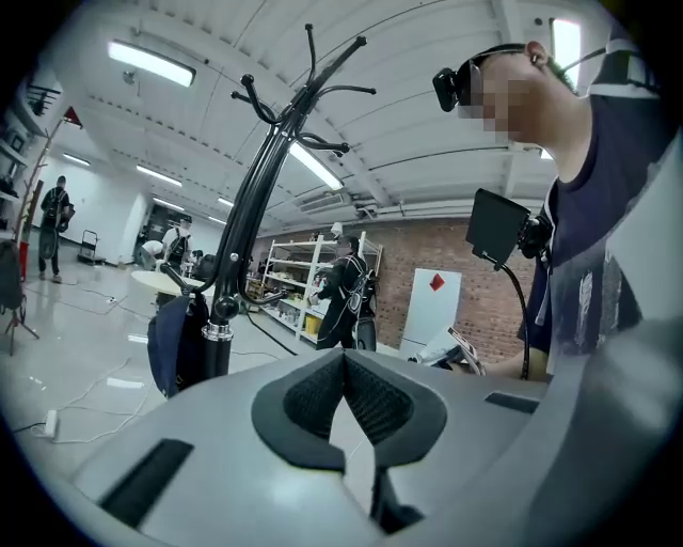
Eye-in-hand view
Q: Let me know the depth of point (x=386, y=251). No need to be exact.
A: Roughly 2.7 metres.
Q: In three-dimensional space, how far apart are point (x=288, y=227) and point (x=386, y=251)? No need to be exact.
A: Roughly 3.1 metres.
Q: Checking: how far is point (x=261, y=329) from my camera right now? No need to be exact.
A: Roughly 2.6 metres.
Q: Which is the more faraway one, point (x=433, y=301) or point (x=424, y=180)?
A: Point (x=424, y=180).
Q: Depth of point (x=459, y=231) from the viewer? No need to be exact.
A: Roughly 2.0 metres.
Q: Okay, point (x=288, y=227) versus point (x=449, y=205): which one's closer to the camera?
A: Point (x=449, y=205).
Q: What is the direct line distance between point (x=261, y=329) and point (x=433, y=301)? No need to be exact.
A: Roughly 2.7 metres.
Q: If you stretched a string from point (x=424, y=180) straight to point (x=459, y=231), how long would it be? No need to be exact.
A: Roughly 0.9 metres.
